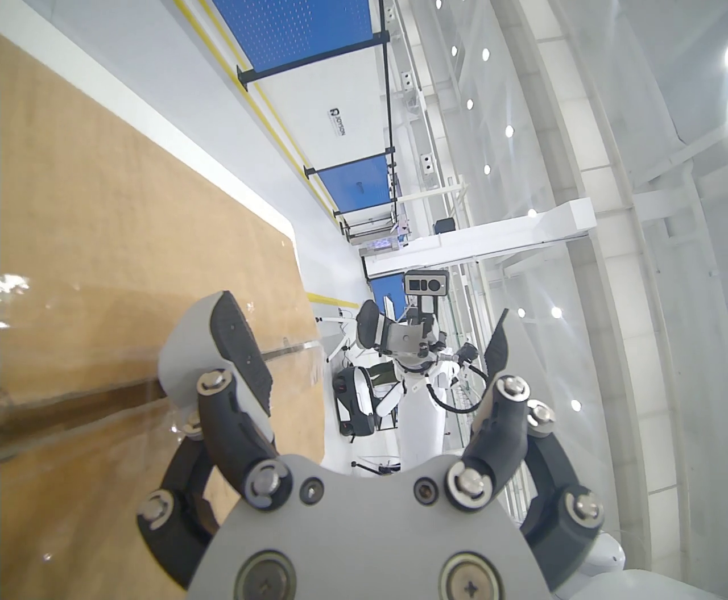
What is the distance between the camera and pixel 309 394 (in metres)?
0.284

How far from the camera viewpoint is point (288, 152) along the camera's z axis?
2.801 m

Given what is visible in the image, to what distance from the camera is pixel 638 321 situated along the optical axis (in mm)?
4073

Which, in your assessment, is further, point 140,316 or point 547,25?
point 547,25

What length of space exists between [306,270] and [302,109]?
4.874 ft

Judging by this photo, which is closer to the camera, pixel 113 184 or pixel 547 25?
pixel 113 184

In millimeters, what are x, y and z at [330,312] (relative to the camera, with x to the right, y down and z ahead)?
(-493, 144, 3288)

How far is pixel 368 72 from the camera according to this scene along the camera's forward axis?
2.109 m

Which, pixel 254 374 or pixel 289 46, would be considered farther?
pixel 289 46

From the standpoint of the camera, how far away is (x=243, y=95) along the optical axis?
6.670ft

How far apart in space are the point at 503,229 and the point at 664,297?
8.801 ft

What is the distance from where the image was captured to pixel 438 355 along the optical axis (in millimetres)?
401

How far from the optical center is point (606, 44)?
11.609ft

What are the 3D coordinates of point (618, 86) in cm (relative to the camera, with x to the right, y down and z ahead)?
(372.5, -324.4, 366.6)

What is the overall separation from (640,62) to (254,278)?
230.95 inches

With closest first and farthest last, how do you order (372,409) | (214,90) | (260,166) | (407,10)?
(214,90), (260,166), (372,409), (407,10)

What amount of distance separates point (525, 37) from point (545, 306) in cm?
516.2

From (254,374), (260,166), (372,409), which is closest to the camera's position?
(254,374)

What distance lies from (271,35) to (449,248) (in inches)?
168.88

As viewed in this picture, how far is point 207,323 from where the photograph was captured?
3.37 inches

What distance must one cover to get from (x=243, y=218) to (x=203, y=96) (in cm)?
199.2

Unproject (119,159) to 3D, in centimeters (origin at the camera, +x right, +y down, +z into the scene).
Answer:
(-10.6, -5.9, 10.7)

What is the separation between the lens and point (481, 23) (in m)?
4.895
